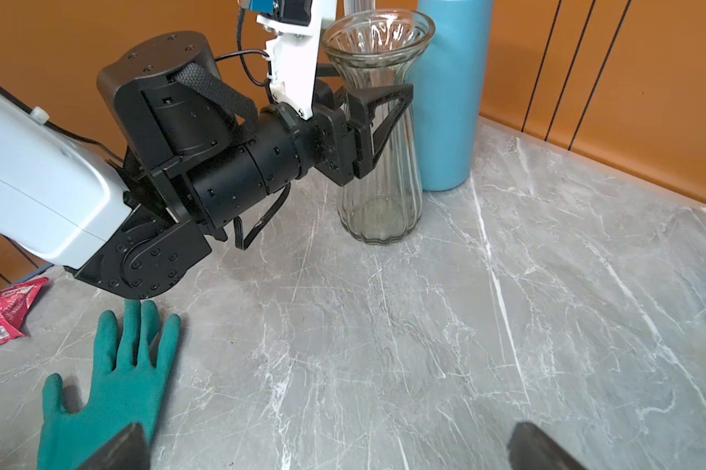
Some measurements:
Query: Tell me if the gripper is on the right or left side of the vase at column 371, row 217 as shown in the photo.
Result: left
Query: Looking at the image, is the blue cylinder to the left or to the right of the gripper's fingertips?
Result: right
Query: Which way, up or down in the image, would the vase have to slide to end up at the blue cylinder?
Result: up
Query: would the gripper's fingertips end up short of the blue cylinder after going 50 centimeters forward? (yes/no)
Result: no
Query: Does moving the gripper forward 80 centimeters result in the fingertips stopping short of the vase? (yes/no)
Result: no
